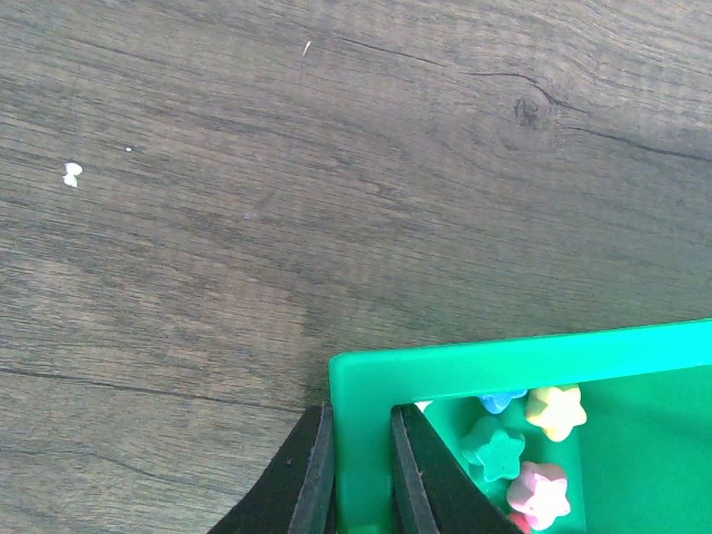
I need to know: is the surface at (605, 376) over 19 cm from the camera? Answer yes or no. No.
I'd like the distance from the camera to the surface at (126, 282). Answer in cm. About 14.6 cm.
Can you measure the surface at (221, 238) to the surface at (605, 376), in cm? About 12.4 cm.
Which sits further from the lens, the surface at (72, 384) or the surface at (435, 210)? The surface at (435, 210).
Who's closer to the camera, the surface at (11, 416) or the surface at (525, 121)? The surface at (11, 416).
